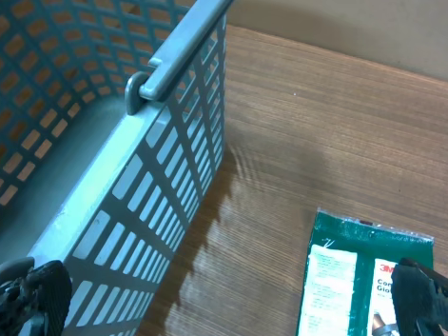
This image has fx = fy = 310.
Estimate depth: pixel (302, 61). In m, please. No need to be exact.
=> 0.52 metres
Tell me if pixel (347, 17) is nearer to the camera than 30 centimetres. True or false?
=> false
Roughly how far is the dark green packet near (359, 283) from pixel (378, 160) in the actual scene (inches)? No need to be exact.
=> 7 inches
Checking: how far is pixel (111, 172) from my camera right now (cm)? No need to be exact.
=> 14 centimetres
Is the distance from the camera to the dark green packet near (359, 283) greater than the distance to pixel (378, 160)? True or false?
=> false
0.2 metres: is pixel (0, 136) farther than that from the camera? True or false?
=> true
